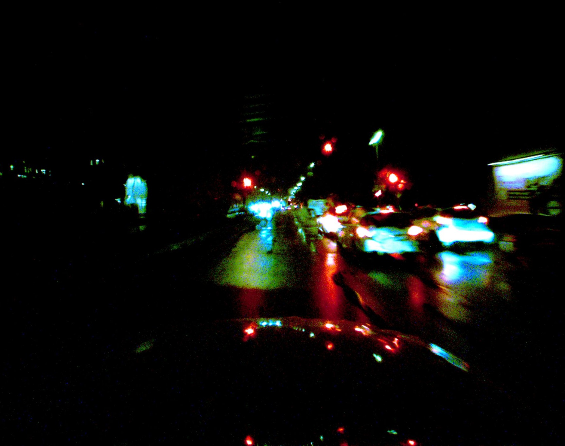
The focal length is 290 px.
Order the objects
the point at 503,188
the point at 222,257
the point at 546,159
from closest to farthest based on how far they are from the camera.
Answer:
the point at 222,257 < the point at 546,159 < the point at 503,188

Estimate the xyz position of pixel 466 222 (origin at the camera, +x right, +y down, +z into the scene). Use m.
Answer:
(5.97, -0.03, 9.95)

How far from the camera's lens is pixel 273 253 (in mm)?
9314

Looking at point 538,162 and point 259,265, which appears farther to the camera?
point 538,162

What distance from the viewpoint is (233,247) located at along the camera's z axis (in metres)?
10.6

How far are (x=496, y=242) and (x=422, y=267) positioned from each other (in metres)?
4.27

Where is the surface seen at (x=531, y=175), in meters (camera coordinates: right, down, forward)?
(11.19, -2.14, 13.85)

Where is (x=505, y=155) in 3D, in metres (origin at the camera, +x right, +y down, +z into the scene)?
(11.24, -3.39, 15.39)

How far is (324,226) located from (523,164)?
9585 mm

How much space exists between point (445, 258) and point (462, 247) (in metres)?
2.30

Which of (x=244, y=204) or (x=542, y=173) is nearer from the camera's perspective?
(x=542, y=173)

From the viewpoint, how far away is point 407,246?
7847mm

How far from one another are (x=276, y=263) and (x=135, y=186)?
5.29 m

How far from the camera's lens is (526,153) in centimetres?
1404

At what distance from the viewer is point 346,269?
7.08m

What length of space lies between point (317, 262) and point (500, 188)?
13321mm

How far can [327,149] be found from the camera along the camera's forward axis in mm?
23169

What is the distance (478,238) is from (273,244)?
678cm

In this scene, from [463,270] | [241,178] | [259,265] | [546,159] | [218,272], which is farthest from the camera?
[241,178]

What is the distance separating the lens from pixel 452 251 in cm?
988

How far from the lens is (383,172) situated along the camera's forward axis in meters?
39.5

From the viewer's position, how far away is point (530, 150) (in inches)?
550

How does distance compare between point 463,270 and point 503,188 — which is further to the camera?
point 503,188
